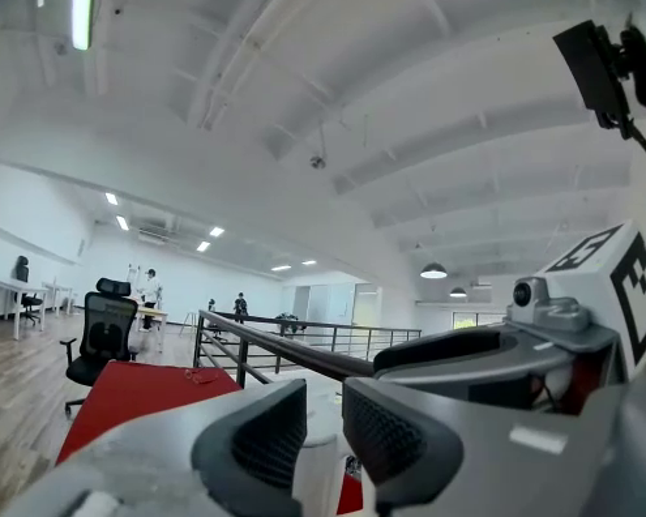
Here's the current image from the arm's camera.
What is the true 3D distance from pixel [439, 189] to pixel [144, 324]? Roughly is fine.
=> Approximately 692 centimetres
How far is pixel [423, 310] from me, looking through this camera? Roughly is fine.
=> Approximately 522 centimetres
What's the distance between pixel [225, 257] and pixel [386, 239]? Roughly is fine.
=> Approximately 417 centimetres
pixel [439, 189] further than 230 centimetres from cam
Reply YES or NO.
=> YES
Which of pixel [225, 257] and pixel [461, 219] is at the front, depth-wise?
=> Pixel [461, 219]
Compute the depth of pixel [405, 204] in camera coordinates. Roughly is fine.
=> Approximately 382 centimetres
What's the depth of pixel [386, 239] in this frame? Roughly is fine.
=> Approximately 481 centimetres
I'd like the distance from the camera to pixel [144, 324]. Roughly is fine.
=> Approximately 351 centimetres
